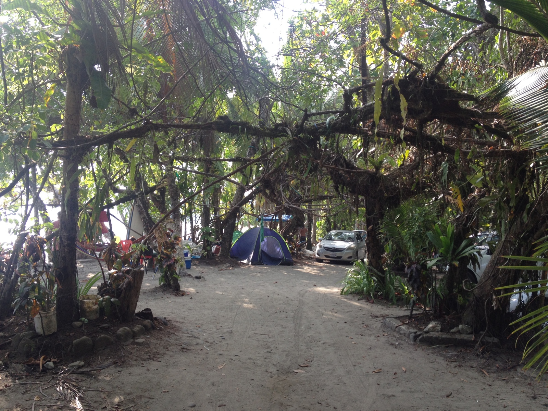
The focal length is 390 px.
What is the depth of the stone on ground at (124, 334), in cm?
500.4
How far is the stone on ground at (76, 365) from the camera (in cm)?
426.6
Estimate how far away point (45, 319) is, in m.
4.562
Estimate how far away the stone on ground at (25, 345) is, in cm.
437.5
